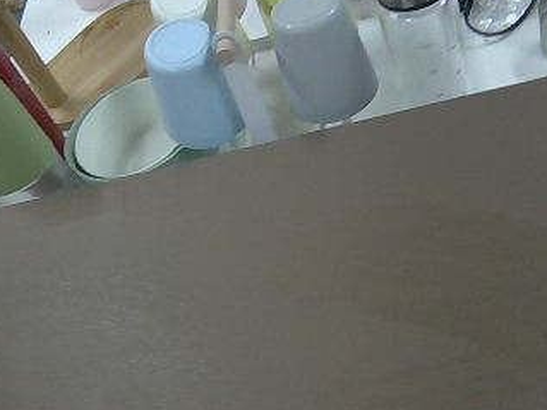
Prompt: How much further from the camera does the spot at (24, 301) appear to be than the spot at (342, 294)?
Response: about 3.0 in

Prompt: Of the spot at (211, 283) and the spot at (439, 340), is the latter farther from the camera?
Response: no

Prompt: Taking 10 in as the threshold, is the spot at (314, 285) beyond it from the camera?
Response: yes

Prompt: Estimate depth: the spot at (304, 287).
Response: about 19.6 in

